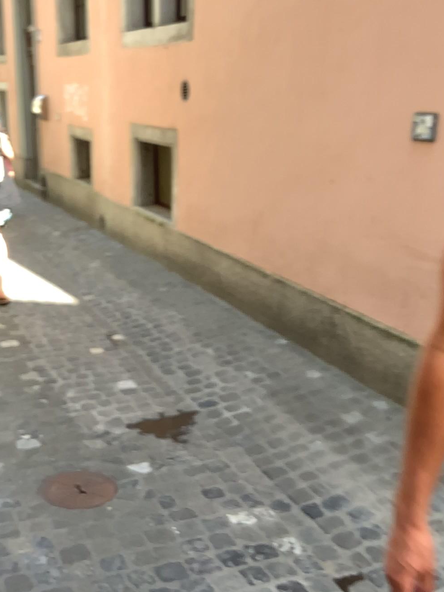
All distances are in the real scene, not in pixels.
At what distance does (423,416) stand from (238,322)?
11.8ft

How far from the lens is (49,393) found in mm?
3735

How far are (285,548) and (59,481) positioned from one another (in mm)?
928

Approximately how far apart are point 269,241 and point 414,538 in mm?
3451

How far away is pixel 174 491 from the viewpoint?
2856mm

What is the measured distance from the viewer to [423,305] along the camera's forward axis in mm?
3323

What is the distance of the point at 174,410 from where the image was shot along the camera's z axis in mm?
3609

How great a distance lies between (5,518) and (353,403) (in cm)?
175

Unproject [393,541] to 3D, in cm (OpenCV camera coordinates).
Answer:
(28, 40, 119)

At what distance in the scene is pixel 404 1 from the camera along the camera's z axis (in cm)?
320

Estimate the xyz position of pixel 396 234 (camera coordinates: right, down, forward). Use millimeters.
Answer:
(822, -289, 3416)

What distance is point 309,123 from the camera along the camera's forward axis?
13.1ft

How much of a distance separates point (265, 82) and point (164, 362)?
1801 millimetres

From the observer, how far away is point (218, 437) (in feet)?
11.0

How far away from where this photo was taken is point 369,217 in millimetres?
3588

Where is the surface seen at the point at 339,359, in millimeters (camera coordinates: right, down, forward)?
(636, 342, 3958)

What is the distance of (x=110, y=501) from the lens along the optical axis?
2750mm
